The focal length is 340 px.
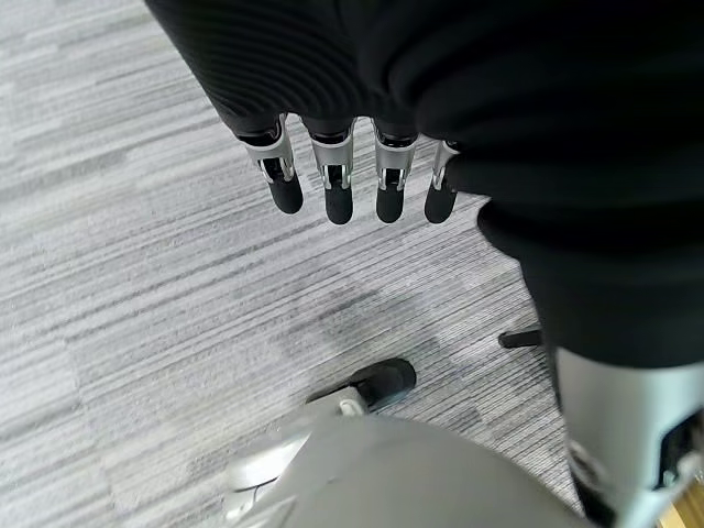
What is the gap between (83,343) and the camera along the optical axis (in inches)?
21.01

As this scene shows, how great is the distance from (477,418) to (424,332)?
0.161m

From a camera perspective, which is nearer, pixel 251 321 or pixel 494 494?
pixel 494 494

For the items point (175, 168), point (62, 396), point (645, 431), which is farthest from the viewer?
point (175, 168)

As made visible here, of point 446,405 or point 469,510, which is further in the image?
point 446,405

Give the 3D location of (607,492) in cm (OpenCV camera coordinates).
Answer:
(5.5, 4.6, 7.6)

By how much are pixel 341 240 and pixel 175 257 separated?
283 millimetres

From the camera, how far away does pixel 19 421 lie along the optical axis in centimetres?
49.8

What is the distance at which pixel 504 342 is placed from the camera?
59.2cm

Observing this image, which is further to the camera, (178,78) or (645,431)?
(178,78)

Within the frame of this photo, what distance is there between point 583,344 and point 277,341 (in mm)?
535

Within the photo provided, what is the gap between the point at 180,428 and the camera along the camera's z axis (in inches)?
20.35

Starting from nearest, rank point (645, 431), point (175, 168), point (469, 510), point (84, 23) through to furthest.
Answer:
1. point (645, 431)
2. point (469, 510)
3. point (175, 168)
4. point (84, 23)

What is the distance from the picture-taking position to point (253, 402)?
1.757 ft

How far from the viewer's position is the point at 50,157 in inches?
24.04

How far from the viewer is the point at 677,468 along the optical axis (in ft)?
0.219

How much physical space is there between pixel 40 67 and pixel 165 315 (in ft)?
1.886

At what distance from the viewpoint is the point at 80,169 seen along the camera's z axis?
61.0cm

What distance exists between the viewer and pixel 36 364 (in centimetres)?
52.0

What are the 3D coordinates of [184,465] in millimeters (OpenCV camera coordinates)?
(-256, 266, 505)

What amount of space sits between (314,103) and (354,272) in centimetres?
52.5

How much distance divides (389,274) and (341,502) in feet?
1.673

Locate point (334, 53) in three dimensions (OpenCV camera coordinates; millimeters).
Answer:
(-5, -47, 70)
